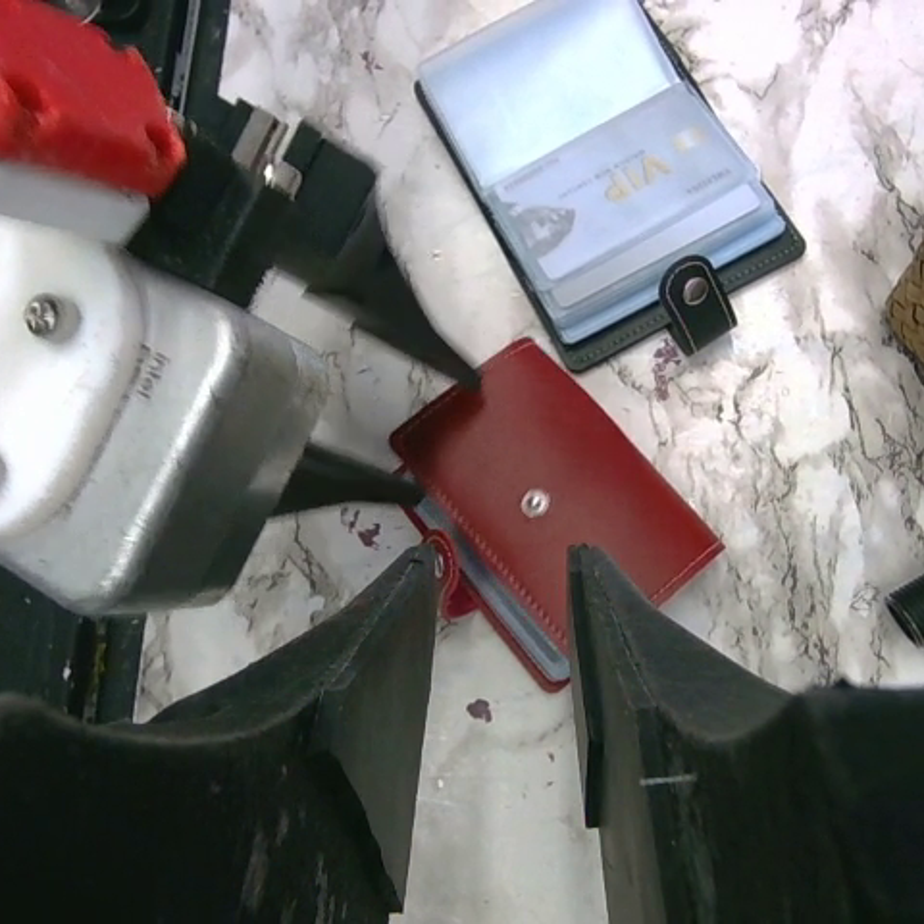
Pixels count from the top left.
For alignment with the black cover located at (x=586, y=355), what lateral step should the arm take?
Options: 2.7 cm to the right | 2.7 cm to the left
2.7 cm to the right
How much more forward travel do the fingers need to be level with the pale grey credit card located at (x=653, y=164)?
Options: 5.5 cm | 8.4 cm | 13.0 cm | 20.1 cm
20.1 cm
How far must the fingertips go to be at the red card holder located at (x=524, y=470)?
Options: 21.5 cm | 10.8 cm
10.8 cm
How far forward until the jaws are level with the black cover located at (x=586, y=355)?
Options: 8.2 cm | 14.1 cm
14.1 cm
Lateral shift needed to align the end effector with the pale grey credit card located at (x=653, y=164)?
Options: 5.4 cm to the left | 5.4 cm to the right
5.4 cm to the right
